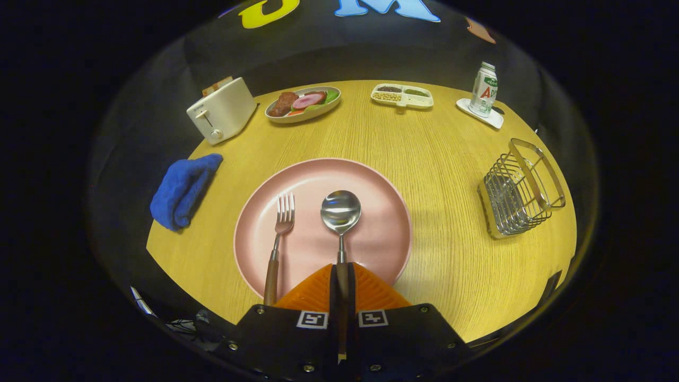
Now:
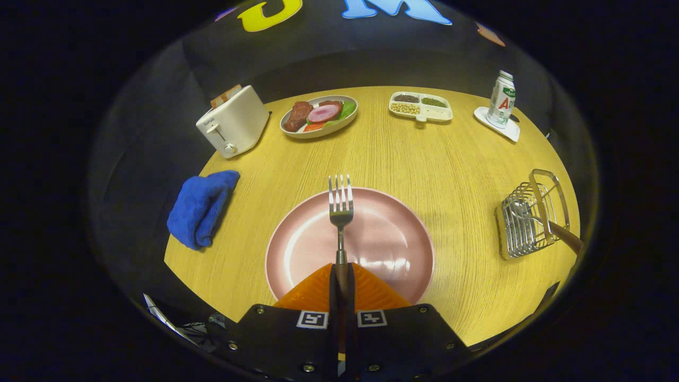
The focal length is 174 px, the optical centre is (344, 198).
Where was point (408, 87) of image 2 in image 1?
[392, 80]
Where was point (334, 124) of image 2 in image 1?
[316, 108]
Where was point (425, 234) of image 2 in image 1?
[402, 206]
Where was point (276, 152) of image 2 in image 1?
[259, 136]
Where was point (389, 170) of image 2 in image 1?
[366, 148]
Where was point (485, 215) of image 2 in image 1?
[467, 190]
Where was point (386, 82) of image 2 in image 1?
[371, 75]
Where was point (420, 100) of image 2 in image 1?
[403, 90]
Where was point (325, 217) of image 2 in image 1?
[299, 190]
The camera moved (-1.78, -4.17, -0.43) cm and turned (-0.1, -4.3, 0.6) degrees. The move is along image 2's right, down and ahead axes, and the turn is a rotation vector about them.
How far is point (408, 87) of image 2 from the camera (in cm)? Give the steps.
Match in image 1: (392, 80)
Lens distortion: too large to triangulate
Estimated depth ≈ 45.2 cm
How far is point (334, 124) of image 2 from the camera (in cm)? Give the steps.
Match in image 1: (316, 108)
Lens distortion: too large to triangulate
Estimated depth ≈ 32.4 cm
